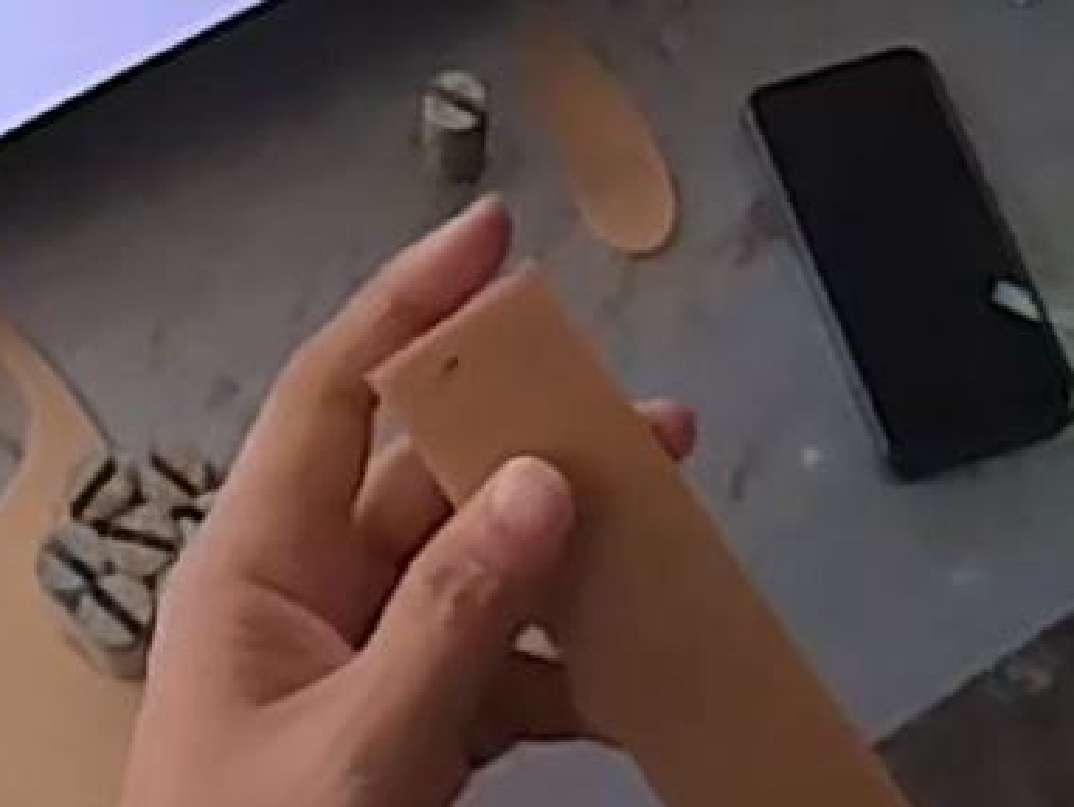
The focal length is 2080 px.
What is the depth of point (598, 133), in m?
0.84
